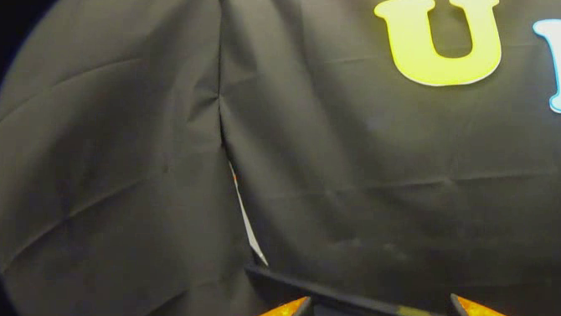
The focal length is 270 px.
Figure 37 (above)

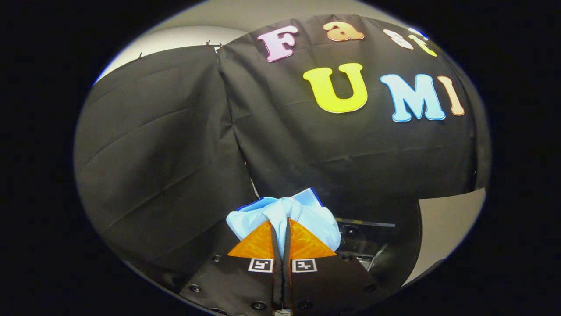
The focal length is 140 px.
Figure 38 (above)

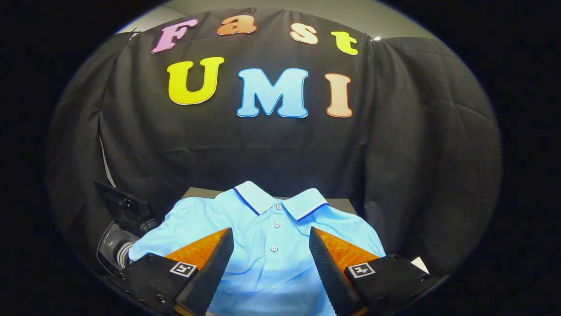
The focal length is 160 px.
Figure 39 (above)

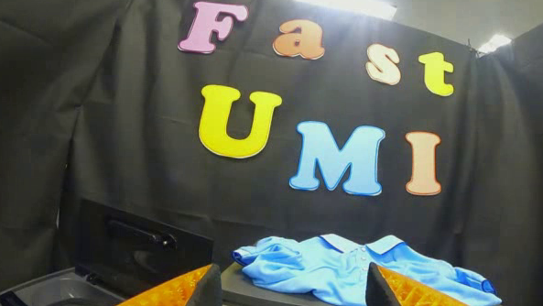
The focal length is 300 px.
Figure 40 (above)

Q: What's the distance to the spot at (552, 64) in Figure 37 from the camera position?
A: Approx. 39.1 cm
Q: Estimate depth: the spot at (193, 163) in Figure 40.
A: Approx. 113.5 cm
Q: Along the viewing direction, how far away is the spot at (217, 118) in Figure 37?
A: Approx. 78.0 cm
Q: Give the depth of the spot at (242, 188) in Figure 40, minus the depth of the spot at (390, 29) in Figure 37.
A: 51.7 cm
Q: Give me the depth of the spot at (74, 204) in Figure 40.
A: Approx. 93.8 cm
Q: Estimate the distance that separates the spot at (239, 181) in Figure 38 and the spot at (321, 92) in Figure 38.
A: Approx. 72.2 cm
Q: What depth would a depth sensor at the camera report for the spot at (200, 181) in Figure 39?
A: Approx. 79.6 cm
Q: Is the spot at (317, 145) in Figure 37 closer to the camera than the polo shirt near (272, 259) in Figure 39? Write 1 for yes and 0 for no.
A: 0
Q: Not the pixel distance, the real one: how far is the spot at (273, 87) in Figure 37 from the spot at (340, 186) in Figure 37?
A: Approx. 35.9 cm
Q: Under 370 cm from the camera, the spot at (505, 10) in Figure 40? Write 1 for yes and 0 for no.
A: 1
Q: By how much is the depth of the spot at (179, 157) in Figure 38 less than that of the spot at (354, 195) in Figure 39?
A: 36.9 cm
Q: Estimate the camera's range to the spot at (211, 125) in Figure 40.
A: Approx. 117.7 cm
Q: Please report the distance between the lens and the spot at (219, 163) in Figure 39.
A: Approx. 79.8 cm
